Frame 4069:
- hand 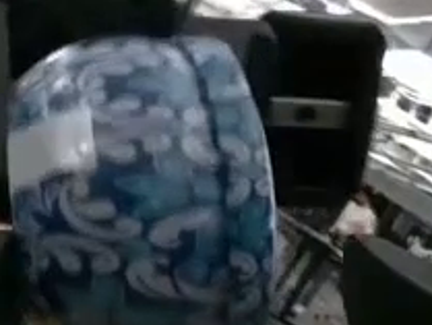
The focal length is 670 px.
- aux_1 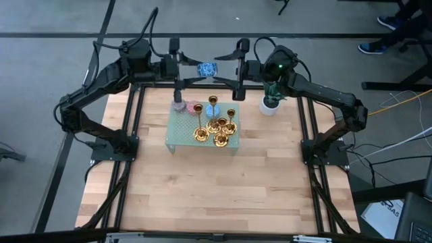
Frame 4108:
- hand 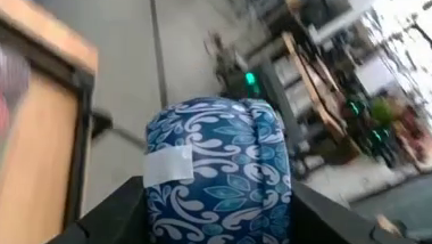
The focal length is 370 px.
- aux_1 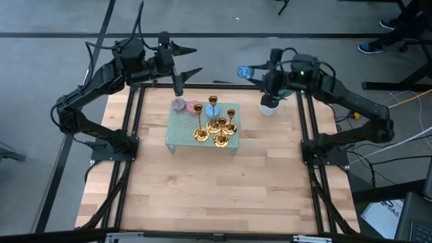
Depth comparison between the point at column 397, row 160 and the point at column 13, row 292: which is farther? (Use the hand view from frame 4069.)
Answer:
point at column 397, row 160
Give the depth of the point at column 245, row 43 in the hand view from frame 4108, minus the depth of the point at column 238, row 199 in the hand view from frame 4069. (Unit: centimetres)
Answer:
524.2
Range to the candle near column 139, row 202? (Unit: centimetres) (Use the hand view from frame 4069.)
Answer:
10.1
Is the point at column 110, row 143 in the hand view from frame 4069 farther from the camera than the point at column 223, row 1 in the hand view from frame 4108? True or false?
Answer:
False
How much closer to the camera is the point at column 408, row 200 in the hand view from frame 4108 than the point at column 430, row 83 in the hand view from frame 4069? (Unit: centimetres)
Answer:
155.6
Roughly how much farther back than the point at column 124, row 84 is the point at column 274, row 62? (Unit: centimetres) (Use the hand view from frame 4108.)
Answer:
159.9
